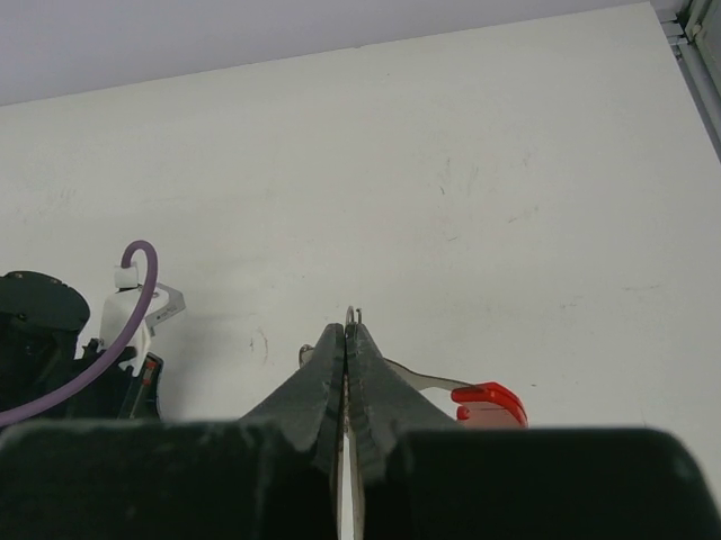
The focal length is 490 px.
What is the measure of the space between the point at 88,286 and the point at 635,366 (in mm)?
616

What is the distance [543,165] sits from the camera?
1.831 ft

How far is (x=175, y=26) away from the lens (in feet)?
2.309

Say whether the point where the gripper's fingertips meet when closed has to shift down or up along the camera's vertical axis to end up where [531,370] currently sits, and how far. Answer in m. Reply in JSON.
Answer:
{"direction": "down", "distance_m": 0.074}

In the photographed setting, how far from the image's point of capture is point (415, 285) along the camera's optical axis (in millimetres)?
515

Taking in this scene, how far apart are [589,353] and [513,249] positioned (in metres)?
0.129

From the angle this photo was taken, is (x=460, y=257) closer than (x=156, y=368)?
No

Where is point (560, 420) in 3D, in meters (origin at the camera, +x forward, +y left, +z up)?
(0.426, -0.175, -0.132)

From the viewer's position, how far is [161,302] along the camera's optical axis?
1.295ft

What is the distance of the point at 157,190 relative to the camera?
0.662 metres

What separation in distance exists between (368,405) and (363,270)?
0.454m

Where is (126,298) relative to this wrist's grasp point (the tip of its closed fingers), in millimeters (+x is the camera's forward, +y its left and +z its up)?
(234, 183, -4)

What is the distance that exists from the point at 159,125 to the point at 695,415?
2.469 ft

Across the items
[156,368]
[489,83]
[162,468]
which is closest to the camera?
[162,468]

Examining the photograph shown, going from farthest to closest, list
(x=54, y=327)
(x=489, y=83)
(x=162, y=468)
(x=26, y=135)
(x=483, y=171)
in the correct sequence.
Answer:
(x=26, y=135) > (x=489, y=83) > (x=483, y=171) > (x=54, y=327) > (x=162, y=468)

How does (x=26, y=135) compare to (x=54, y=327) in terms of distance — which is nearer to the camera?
(x=54, y=327)

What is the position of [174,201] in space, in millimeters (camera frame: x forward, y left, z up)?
(646, 250, 91)

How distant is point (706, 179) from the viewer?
0.509 meters

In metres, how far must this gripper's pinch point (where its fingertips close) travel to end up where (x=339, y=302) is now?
0.374

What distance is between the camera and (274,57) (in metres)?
0.750

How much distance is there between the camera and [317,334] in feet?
1.670

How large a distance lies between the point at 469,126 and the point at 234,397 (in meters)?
0.422

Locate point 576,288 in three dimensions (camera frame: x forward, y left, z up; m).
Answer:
(0.480, -0.212, -0.018)

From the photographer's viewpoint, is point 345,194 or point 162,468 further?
point 345,194

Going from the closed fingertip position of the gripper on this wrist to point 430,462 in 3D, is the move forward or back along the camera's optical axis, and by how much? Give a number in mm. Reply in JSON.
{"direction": "back", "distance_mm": 118}

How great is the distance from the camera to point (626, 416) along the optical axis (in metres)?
0.417

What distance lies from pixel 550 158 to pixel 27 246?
694 millimetres
